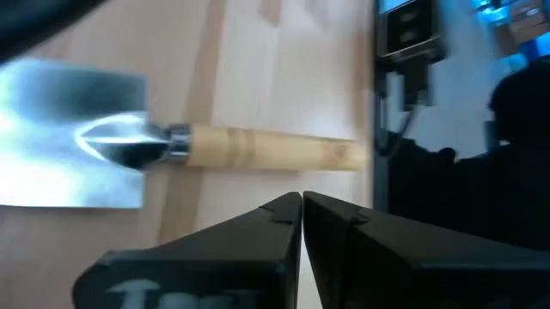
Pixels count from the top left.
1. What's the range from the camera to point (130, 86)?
10.0 cm
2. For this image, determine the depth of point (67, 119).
8.8 cm
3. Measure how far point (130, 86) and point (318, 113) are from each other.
10.9 cm
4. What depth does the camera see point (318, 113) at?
17.6 cm
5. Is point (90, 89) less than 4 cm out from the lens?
no
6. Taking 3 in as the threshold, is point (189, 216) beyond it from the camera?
yes
